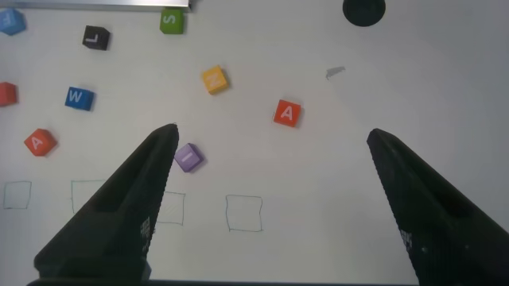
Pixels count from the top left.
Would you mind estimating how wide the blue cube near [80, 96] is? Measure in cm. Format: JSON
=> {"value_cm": 3.5}
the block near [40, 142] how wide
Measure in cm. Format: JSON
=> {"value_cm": 3.4}
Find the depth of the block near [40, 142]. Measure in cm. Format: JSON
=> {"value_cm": 37.3}
